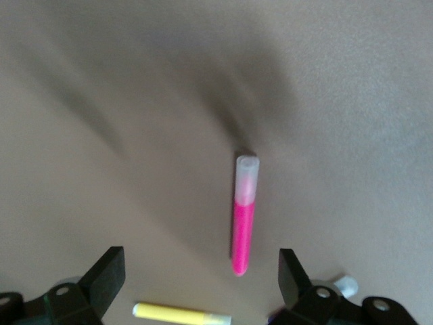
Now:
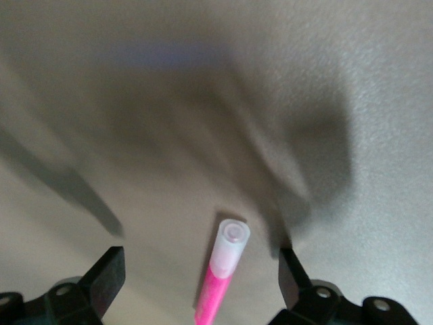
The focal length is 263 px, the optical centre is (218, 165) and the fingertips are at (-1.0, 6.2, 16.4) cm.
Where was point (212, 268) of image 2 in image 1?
[236, 200]
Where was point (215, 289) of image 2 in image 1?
[243, 218]
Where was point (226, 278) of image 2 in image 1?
[249, 204]
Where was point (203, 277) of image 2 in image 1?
[232, 216]
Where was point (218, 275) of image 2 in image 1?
[243, 203]
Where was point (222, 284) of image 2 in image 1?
[247, 211]
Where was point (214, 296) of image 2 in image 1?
[243, 227]
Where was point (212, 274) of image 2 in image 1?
[238, 205]
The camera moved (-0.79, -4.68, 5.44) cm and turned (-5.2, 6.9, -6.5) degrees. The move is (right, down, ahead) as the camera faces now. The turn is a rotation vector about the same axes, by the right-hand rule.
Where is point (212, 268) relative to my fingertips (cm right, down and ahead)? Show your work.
In image 1: (236, 200)
Lens distortion: small
Without the rotation = (236, 200) rotated by (5.2, -6.9, 6.5) degrees = (202, 176)
Parallax in y = 176 − 268 = -92 px
Pixels from centre = 176 − 165 = 11 px
Depth = (focal length × move down − pixels from centre × move ahead) ÷ parallax = (263 × (-4.68) − 11 × 5.44) ÷ (-92) = (-1230.84 − 59.84) ÷ (-92) = -1290.68 ÷ (-92) = 14.0 cm
Right of the camera = (x − centre x) × depth ÷ focal length = (212 − 218) × 14.0 ÷ 263 = -0.3 cm
Down from the camera = (y − centre y) × depth ÷ focal length = (268 − 165) × 14.0 ÷ 263 = 5.5 cm
From the fingertips = (right, down, depth) − fingertips = (-0.3, 5.5, 14.0) − (-1.0, 6.2, 16.4) = (0.7, -0.7, -2.4) cm
Between the fingers? yes
